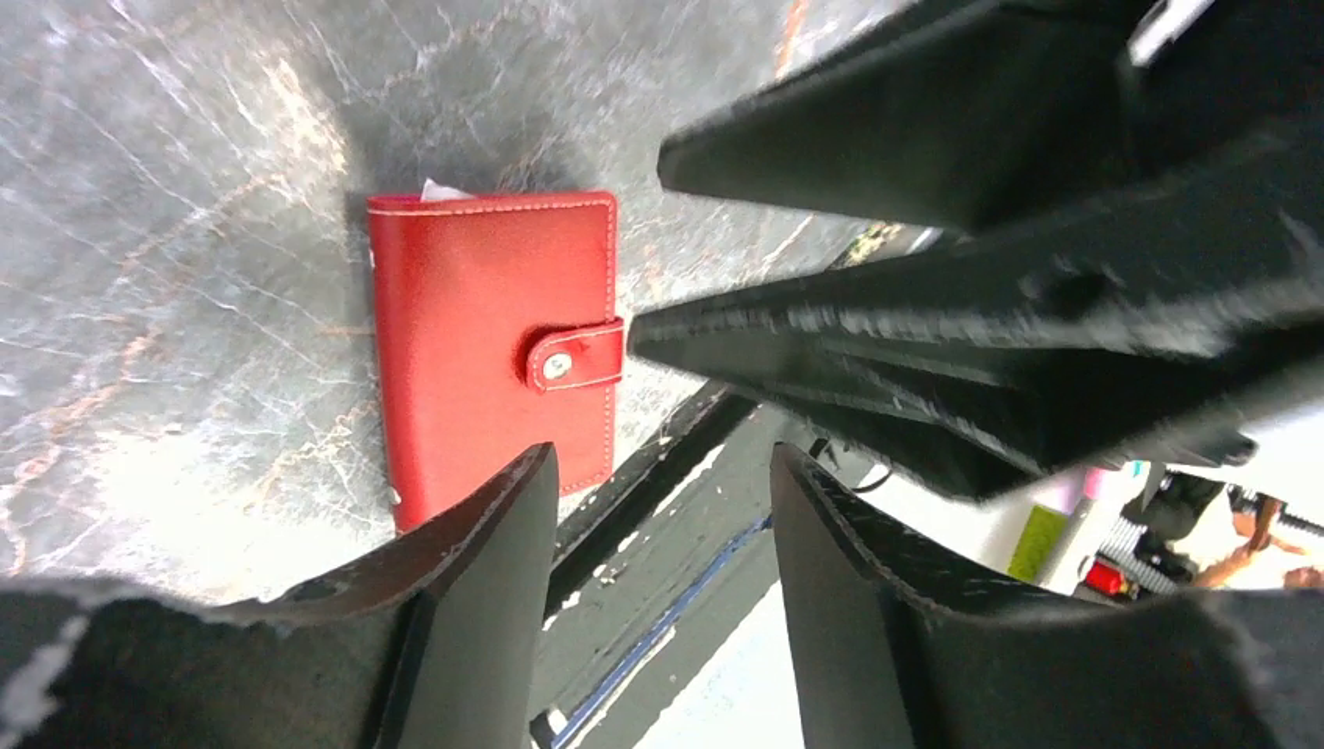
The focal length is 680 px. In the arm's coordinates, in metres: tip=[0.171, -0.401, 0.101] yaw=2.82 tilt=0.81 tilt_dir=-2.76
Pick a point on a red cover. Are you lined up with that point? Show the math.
Red cover: at (494, 266)
Spot straight below the gripper: (503, 359)
Error right in the image ≈ 0.000 m
Error up in the image ≈ 0.029 m
Image right, in the arm's axes = (cos(yaw), sin(yaw)) = (cos(2.82), sin(2.82)) = (-0.949, 0.316)
Image up, in the arm's axes = (-sin(yaw), cos(yaw)) = (-0.316, -0.949)
Move = error right × image right + error up × image up = 0.000 × (-0.949, 0.316) + 0.029 × (-0.316, -0.949) = (-0.009, -0.028) m
Target = tip + move = (0.171, -0.401) + (-0.009, -0.028) = (0.162, -0.429) m
Length of the move = √((-0.009)² + (-0.028)²) = 0.029 m
Lined up (within 0.02 m)? 0.029 ≥ 0.02, so no
